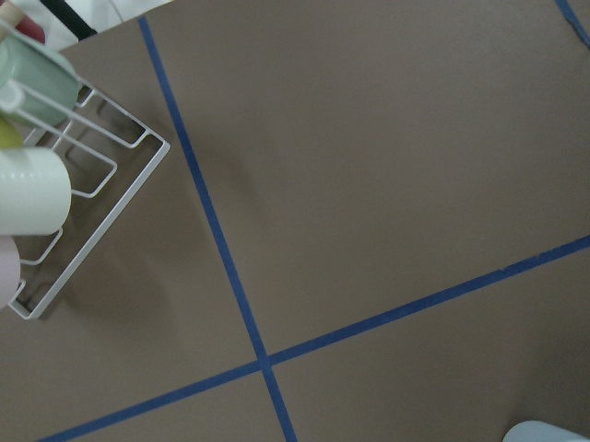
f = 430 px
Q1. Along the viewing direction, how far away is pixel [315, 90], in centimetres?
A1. 43.3 cm.

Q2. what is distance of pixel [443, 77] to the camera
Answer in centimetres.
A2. 41.9 cm.

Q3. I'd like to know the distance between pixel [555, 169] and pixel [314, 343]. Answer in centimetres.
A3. 27.4 cm.

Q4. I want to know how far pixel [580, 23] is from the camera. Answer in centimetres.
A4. 41.1 cm.

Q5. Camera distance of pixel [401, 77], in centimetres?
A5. 42.4 cm.

